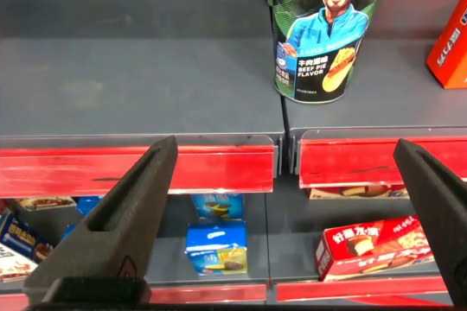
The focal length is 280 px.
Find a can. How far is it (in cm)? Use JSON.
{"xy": [319, 26], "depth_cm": 18.3}
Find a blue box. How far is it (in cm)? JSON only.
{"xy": [215, 240], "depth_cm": 43.5}
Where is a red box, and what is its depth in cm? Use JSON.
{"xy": [361, 249], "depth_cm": 45.3}
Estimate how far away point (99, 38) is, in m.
0.29
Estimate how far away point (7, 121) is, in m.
0.21
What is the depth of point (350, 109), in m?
0.23
